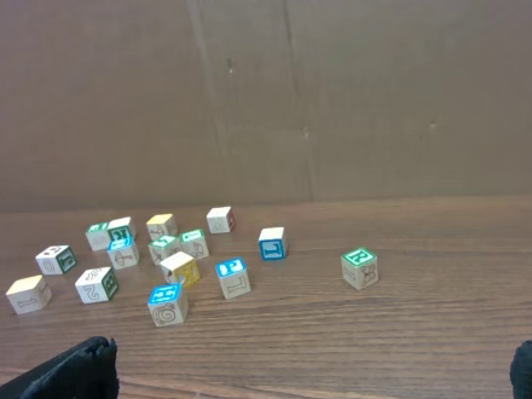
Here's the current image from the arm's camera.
Operator: How wide is the green-faced cube at <359, 260> from the gripper's point of view?
A. 0.039 m
B. 0.018 m
Robot: A. 0.039 m
Operator: Give the depth of the wooden cube at <29, 294> relative to the camera.
A. 0.101 m
B. 0.451 m
C. 0.214 m
D. 0.048 m
Robot: B. 0.451 m
Operator: Depth estimate for the blue-faced cube at <168, 304>, please.
A. 0.392 m
B. 0.727 m
Robot: A. 0.392 m
Operator: Can you measure the wooden cube at <29, 294> to the green-faced cube at <359, 260>?
A. 1.646 m
B. 0.795 m
C. 0.185 m
D. 0.384 m
Robot: D. 0.384 m
